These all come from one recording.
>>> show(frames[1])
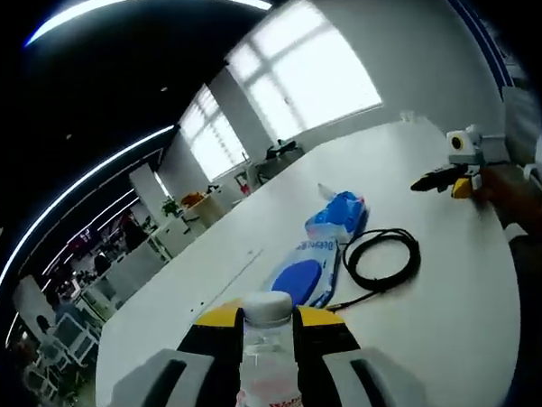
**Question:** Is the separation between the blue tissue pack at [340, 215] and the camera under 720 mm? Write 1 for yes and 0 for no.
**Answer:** 1

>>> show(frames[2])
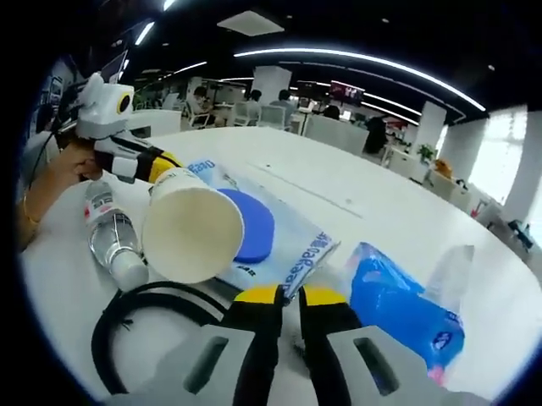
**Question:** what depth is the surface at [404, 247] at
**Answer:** 251 mm

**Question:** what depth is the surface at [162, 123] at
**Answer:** 1506 mm

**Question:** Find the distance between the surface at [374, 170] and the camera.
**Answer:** 651 mm

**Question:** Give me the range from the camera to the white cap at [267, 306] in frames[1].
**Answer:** 99 mm

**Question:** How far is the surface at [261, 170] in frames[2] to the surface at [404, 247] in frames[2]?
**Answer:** 328 mm

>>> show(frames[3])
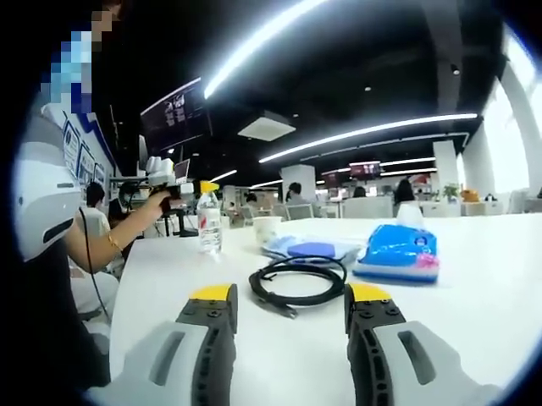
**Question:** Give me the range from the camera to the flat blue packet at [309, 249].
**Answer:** 377 mm

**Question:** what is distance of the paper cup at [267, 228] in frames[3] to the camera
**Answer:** 434 mm

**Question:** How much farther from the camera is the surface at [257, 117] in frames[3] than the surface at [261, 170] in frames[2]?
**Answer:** 2955 mm

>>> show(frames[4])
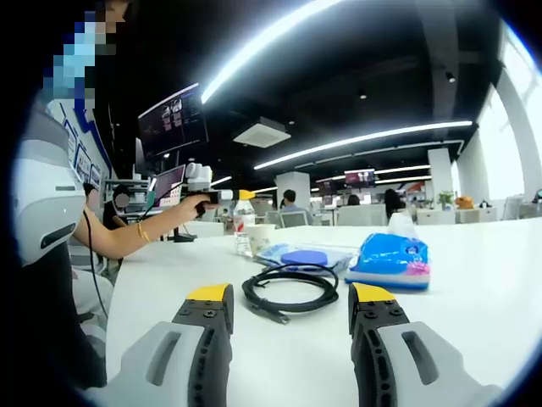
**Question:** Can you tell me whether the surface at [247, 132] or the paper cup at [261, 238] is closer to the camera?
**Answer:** The paper cup at [261, 238]

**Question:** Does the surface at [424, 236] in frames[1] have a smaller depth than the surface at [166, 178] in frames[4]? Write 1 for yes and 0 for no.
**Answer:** 1

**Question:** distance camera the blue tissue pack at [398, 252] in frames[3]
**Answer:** 207 mm

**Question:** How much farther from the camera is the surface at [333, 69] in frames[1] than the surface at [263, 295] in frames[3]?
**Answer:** 1616 mm

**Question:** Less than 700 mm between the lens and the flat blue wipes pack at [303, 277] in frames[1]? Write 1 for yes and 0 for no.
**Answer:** 1

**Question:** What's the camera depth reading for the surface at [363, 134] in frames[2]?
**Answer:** 1233 mm

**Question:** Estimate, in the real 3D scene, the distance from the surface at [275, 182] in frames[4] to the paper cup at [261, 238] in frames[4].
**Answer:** 5282 mm

